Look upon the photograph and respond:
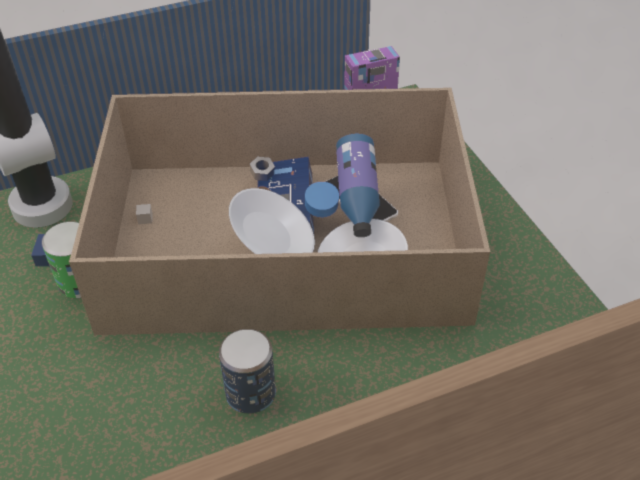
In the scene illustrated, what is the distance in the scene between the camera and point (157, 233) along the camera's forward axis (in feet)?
4.678

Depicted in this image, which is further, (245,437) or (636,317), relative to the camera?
(245,437)

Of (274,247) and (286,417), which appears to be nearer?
(286,417)

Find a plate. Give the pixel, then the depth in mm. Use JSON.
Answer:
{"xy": [270, 223], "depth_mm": 1342}

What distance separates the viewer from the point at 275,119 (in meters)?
1.469

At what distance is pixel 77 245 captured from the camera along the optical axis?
117.5 centimetres

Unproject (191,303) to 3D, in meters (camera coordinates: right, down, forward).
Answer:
(-0.194, 0.096, 1.225)

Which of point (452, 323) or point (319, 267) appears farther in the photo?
point (452, 323)

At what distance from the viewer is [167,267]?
3.825 ft

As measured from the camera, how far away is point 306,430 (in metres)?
0.597

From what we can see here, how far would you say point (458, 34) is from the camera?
3.287 metres

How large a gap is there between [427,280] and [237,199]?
0.337 m

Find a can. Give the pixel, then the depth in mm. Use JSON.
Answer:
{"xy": [248, 370], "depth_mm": 1096}

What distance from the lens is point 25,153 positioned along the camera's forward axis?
4.399 ft

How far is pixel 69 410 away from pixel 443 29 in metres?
2.557

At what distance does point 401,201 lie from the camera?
1477 mm

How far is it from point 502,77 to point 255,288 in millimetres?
2144

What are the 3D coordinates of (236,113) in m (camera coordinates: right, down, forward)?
(-0.150, -0.227, 1.458)

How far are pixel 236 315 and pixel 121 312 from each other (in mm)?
174
